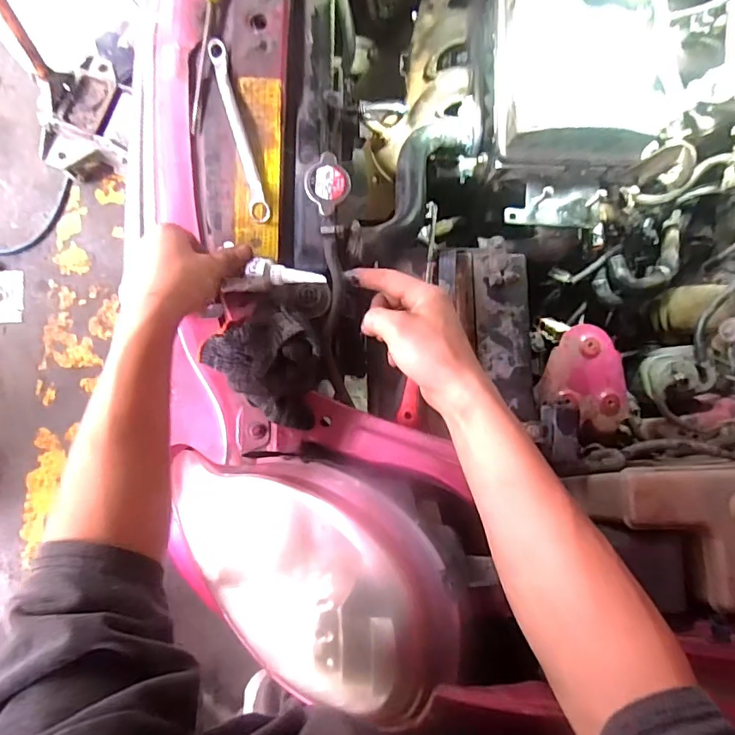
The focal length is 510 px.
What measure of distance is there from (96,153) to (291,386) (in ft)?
3.765

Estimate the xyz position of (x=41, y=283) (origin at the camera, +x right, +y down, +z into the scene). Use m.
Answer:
(-0.845, -0.216, 1.270)

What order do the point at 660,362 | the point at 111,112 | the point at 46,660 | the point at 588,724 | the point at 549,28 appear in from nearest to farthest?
the point at 46,660 < the point at 588,724 < the point at 549,28 < the point at 660,362 < the point at 111,112

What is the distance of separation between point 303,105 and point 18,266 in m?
1.118

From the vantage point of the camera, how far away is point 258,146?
1.678ft

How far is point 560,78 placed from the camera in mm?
622

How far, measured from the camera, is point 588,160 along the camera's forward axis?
61.3 cm

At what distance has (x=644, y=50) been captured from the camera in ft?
2.016

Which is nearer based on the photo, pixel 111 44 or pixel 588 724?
pixel 588 724

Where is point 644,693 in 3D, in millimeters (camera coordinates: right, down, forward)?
(160, 190, 295)

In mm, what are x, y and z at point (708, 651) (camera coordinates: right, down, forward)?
(290, 244, 439)

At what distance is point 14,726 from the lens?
0.226 metres

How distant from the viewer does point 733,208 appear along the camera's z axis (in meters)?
0.778

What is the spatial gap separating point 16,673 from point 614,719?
0.333 metres

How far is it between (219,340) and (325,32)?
0.352 meters

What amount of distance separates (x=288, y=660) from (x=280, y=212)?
435 mm

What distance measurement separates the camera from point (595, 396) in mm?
650

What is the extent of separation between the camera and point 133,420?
13.29 inches

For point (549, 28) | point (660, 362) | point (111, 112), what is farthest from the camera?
point (111, 112)

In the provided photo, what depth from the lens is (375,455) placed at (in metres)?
0.478

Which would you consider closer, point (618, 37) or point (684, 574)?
point (684, 574)

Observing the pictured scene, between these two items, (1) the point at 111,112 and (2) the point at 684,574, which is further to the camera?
(1) the point at 111,112

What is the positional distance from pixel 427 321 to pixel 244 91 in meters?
0.317
